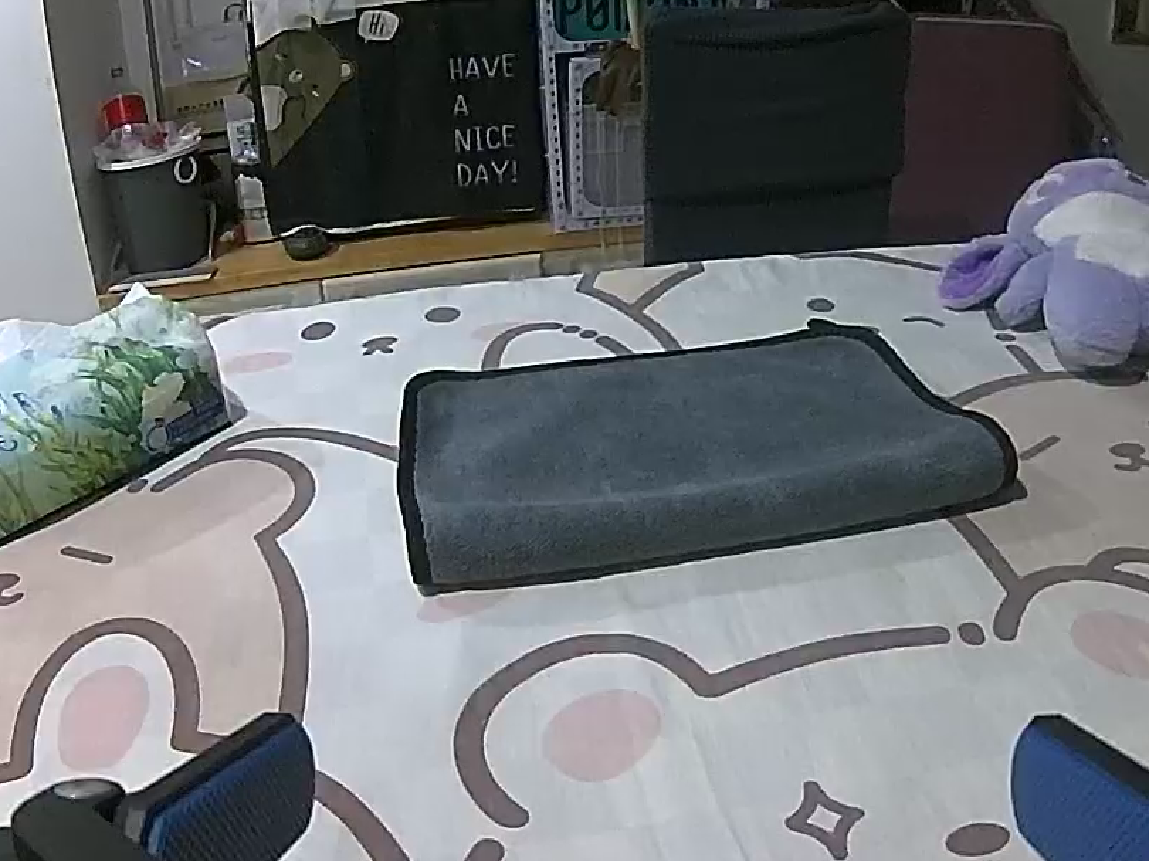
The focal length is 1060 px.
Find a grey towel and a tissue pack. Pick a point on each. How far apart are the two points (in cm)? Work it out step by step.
Grey towel: pixel (695, 451), depth ≈ 54.1 cm
Tissue pack: pixel (78, 416), depth ≈ 50.2 cm
Offset across the image ≈ 32.7 cm
Depth offset = 54.1 − 50.2 = 3.9 cm
Distance = √(offset across the image² + depth offset²) = √(32.7² + 3.9²) = 32.9 cm
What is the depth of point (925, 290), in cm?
74.9
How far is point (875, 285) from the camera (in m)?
0.75
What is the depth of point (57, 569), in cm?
47.6
